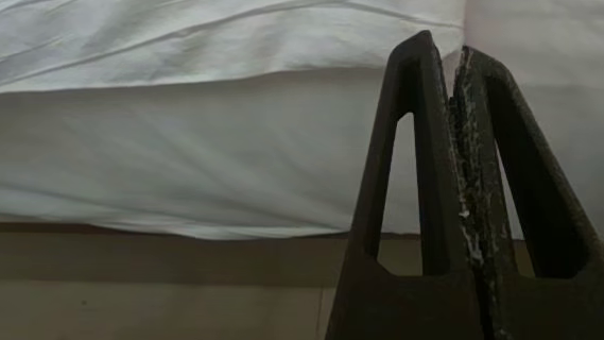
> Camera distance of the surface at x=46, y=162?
49.8 cm.
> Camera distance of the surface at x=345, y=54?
34.2 cm.
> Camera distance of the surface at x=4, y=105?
45.5 cm.
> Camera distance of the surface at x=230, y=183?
48.1 cm.
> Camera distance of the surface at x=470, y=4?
34.6 cm.
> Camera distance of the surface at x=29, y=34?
36.9 cm.
